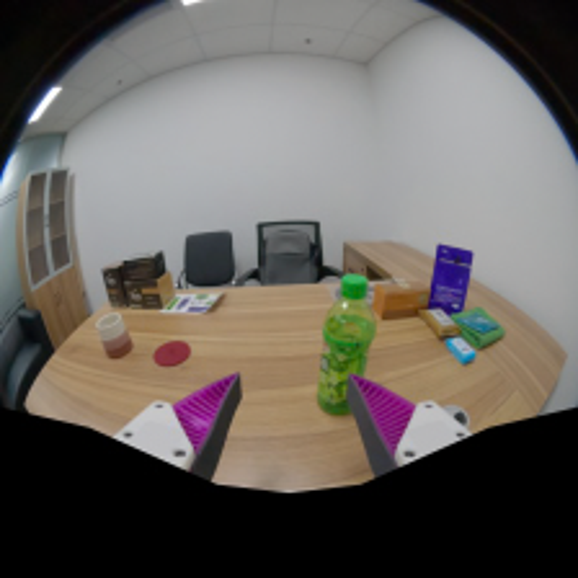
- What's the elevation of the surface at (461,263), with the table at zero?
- about 0.151 m
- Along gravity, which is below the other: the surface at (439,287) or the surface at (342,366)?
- the surface at (439,287)
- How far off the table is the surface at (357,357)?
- about 0.117 m
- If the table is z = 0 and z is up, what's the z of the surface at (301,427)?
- about 0.000 m
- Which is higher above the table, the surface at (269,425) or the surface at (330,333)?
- the surface at (330,333)
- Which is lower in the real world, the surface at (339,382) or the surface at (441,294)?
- the surface at (441,294)
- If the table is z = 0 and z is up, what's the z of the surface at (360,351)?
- about 0.126 m
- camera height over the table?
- about 0.284 m
